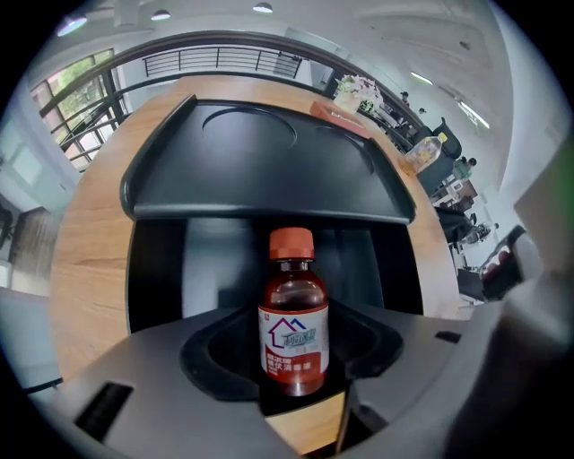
Which one's nearer, the spot at pixel (x=365, y=193) or the spot at pixel (x=317, y=313)? Format: JSON -> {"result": "spot at pixel (x=317, y=313)"}
From the camera's point of view, is the spot at pixel (x=390, y=179) more than 10 cm away? Format: JSON -> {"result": true}
i need the depth for the spot at pixel (x=312, y=183)
Measure in cm. Format: JSON -> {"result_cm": 9.5}
What depth does the camera see the spot at pixel (x=354, y=177) at in cm? Format: JSON -> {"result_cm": 11.6}
